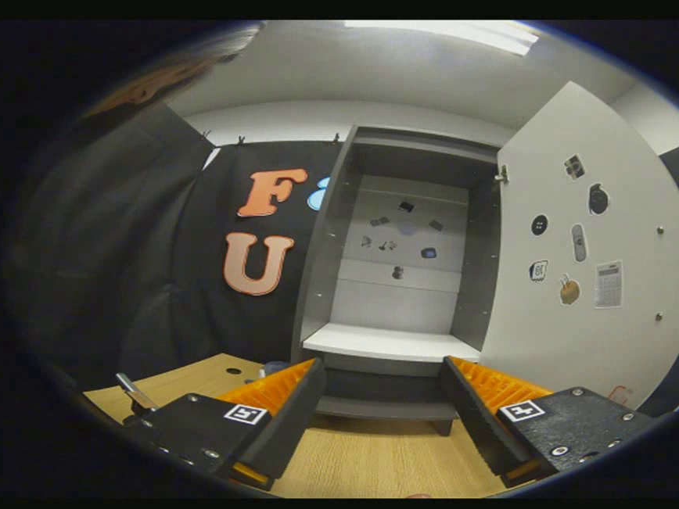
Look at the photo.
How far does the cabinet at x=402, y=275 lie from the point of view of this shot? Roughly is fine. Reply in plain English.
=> 751 millimetres or so.
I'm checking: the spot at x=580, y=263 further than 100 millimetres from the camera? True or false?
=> True.
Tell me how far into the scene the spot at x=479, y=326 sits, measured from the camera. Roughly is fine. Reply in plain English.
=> 491 millimetres or so.
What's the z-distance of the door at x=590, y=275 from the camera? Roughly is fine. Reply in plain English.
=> I'd say 170 millimetres.
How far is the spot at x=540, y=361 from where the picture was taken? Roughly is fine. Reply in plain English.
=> Approximately 226 millimetres.
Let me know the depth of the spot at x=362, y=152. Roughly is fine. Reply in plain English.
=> Somewhere near 617 millimetres.
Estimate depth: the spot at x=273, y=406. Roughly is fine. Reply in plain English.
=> About 91 millimetres from the camera.
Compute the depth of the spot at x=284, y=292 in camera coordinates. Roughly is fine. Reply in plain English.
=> 971 millimetres or so.
